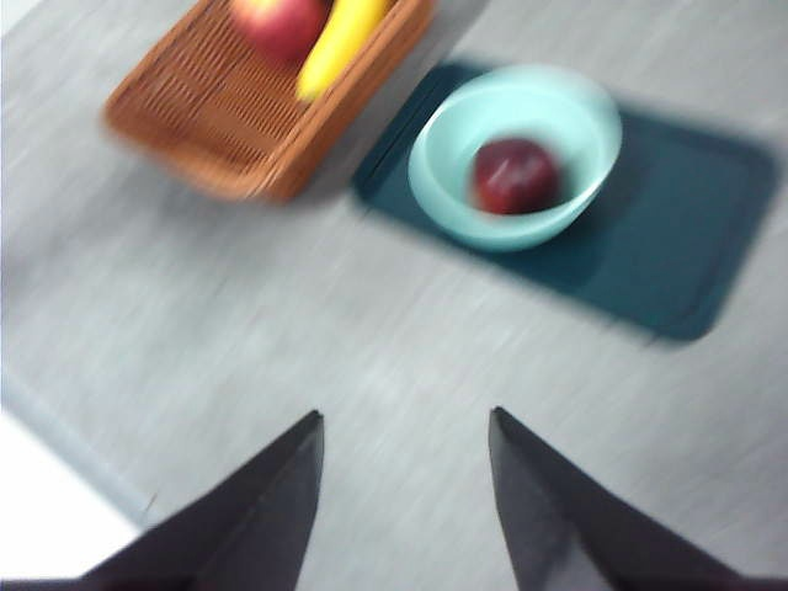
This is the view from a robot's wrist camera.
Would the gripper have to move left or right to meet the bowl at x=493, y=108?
right

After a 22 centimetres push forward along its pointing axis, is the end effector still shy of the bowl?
yes

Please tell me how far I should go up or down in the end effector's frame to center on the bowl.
up: 5.2 centimetres

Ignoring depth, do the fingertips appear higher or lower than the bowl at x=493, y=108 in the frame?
lower

